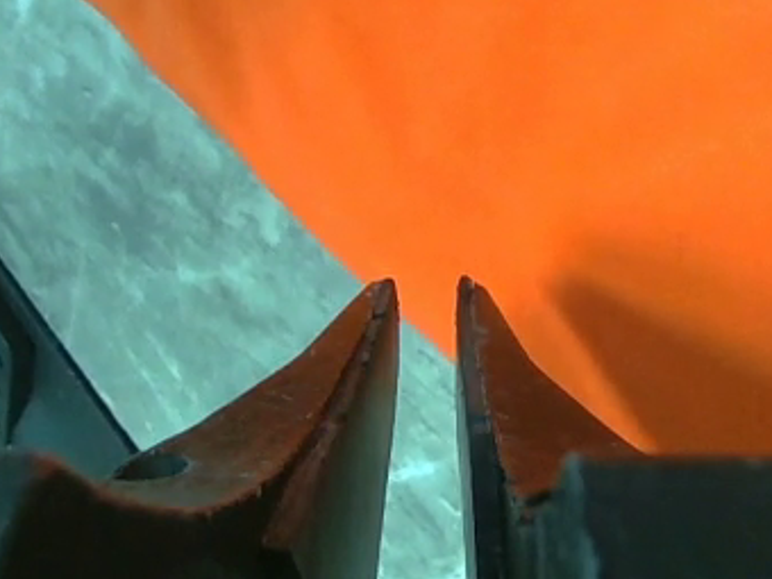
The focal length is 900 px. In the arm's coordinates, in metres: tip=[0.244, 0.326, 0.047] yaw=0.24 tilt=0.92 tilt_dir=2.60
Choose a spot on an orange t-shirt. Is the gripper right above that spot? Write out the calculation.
Orange t-shirt: at (702, 3)
Spot straight below the gripper: (540, 256)
Error right in the picture: about 0.030 m
Error up in the picture: about 0.049 m
Picture right, in the arm's axes = (cos(yaw), sin(yaw)) = (cos(0.24), sin(0.24)) = (0.971, 0.238)
Picture up, in the arm's axes = (-sin(yaw), cos(yaw)) = (-0.238, 0.971)
Move = error right * picture right + error up * picture up = 0.030 * (0.971, 0.238) + 0.049 * (-0.238, 0.971) = (0.017, 0.055) m
New position = tip + move = (0.244, 0.326) + (0.017, 0.055) = (0.261, 0.381) m
Length of the move = sqrt(0.017^2 + 0.055^2) = 0.058 m
Lined up (within 0.02 m)? 0.058 >= 0.02, so no
